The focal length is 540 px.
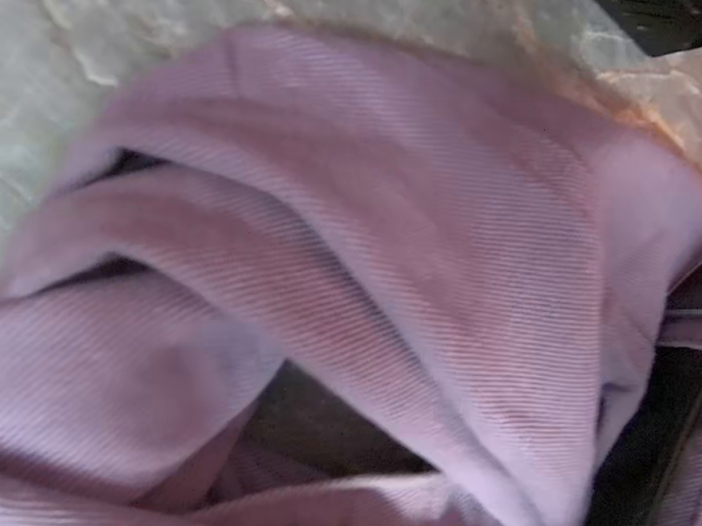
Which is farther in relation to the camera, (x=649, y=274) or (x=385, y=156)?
(x=649, y=274)

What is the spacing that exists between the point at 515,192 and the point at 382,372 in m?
0.056

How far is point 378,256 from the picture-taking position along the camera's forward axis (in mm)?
127

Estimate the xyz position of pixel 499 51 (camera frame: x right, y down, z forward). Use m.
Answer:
(0.046, -0.060, 0.170)

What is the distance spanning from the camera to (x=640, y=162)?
0.533ft

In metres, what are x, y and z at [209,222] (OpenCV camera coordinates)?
(-0.032, -0.008, 0.125)

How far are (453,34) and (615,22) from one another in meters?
0.061

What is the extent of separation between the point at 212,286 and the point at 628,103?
0.155 metres

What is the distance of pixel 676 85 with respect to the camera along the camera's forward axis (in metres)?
0.193

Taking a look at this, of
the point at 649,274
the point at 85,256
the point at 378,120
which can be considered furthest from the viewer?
the point at 649,274

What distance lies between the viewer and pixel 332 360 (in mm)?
125

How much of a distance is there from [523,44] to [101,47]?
12.1 centimetres

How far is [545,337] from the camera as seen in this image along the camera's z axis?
0.134m

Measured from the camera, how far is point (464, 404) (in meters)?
0.128

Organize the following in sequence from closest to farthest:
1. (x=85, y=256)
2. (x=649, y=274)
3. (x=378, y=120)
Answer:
(x=85, y=256) → (x=378, y=120) → (x=649, y=274)

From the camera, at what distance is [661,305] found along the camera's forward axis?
0.539 feet

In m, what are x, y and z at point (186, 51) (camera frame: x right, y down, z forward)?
(-0.041, -0.050, 0.144)

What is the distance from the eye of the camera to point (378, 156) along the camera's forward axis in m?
0.138

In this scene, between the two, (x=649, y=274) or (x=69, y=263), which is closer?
(x=69, y=263)

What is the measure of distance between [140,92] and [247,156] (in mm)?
34

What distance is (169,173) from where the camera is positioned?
13.0 cm

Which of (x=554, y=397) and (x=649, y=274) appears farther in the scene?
(x=649, y=274)

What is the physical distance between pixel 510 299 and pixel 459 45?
7.7 cm
